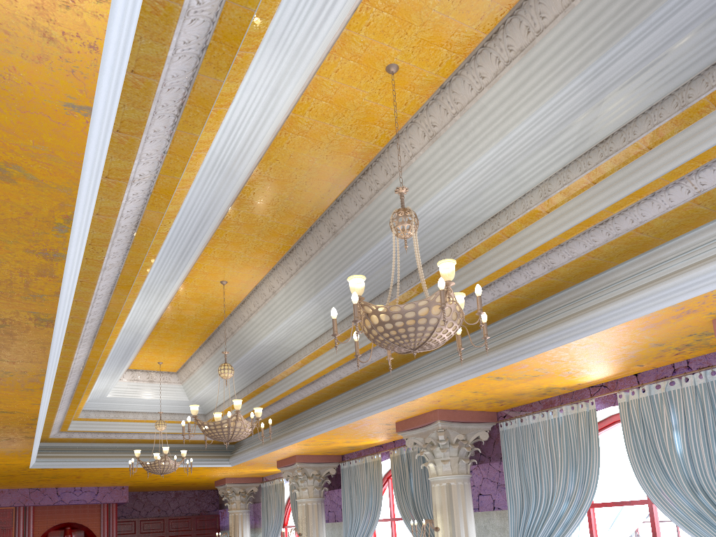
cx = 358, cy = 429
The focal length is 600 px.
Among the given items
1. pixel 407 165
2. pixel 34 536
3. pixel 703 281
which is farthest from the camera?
pixel 34 536

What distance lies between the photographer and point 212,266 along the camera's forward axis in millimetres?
7192

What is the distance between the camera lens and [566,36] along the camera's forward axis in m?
3.66

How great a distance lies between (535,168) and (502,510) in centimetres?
507

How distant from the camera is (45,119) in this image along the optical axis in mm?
2091

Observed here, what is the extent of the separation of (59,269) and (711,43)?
3855 millimetres

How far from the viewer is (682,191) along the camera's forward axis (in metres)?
4.00

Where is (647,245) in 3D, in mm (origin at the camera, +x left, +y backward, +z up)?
(-2267, -4695, 1446)

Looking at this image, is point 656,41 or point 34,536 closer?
point 656,41

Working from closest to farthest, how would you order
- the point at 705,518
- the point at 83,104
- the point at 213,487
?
1. the point at 83,104
2. the point at 705,518
3. the point at 213,487

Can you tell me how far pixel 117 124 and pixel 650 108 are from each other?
3184 millimetres

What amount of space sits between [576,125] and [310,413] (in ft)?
22.8

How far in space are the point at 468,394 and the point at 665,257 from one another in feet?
9.39

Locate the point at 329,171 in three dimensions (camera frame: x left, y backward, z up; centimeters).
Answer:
(26, -542, 233)

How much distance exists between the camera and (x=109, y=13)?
169 cm

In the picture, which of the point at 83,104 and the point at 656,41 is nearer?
the point at 83,104

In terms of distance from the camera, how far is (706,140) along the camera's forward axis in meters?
3.63

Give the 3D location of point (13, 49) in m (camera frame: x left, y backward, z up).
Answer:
(1.03, -1.79, 1.13)

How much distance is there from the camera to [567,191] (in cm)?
441

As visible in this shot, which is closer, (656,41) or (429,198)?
(656,41)

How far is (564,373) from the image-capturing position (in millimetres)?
6459

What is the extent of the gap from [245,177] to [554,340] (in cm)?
303

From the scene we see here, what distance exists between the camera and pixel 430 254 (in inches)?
227
